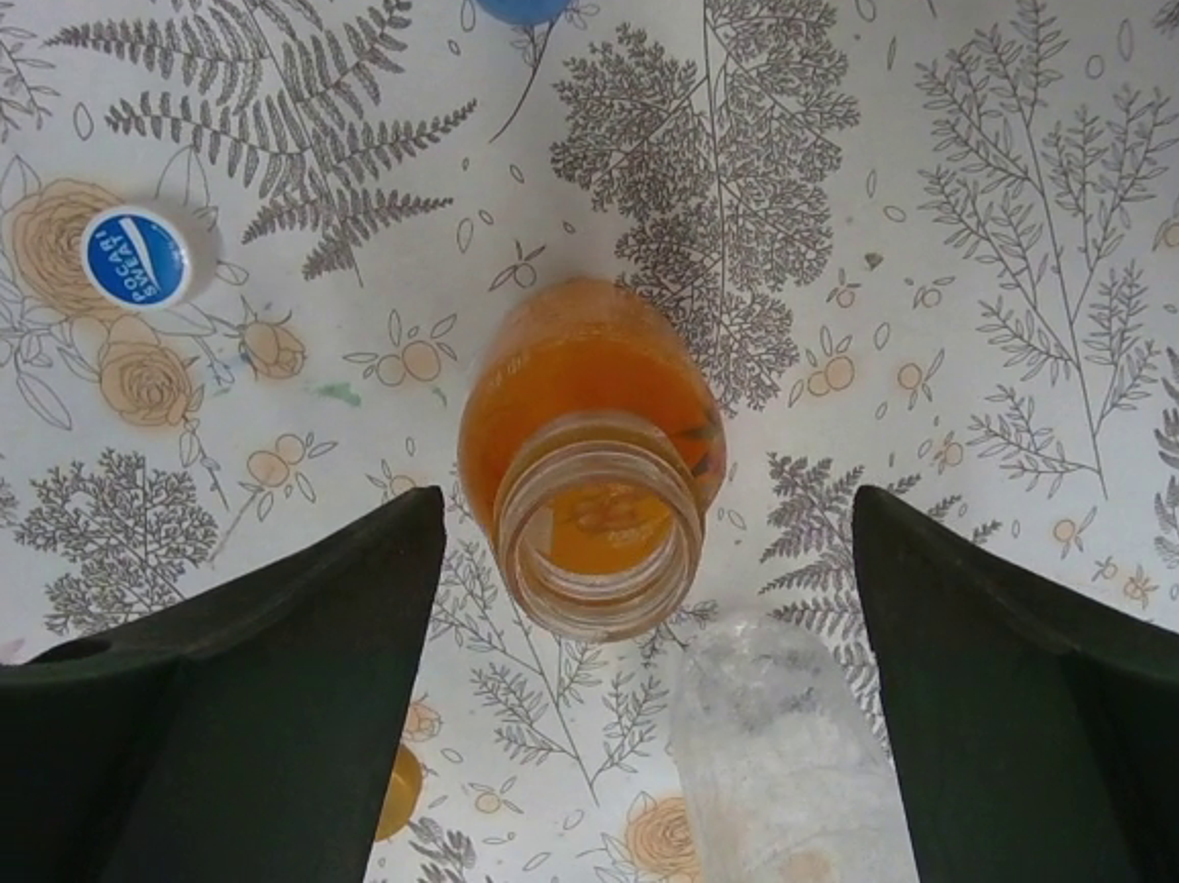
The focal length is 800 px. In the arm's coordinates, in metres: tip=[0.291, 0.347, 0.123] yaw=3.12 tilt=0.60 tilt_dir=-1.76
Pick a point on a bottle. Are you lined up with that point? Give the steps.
Bottle: pixel (592, 443)
Going straight down, the gripper lands at: (646, 505)
Error right in the picture ≈ -0.010 m
Error up in the picture ≈ 0.011 m
Picture right, in the arm's axes = (cos(yaw), sin(yaw)) = (cos(3.12), sin(3.12)) = (-1.000, 0.022)
Picture up, in the arm's axes = (-sin(yaw), cos(yaw)) = (-0.022, -1.000)
Move = error right · picture right + error up · picture up = -0.010 · (-1.000, 0.022) + 0.011 · (-0.022, -1.000) = (0.010, -0.011) m
Target = tip + move = (0.291, 0.347) + (0.010, -0.011) = (0.301, 0.336) m
Distance to move = √(0.010² + (-0.011)²) = 0.015 m
Lined up (within 0.02 m)? 0.015 < 0.02, so yes
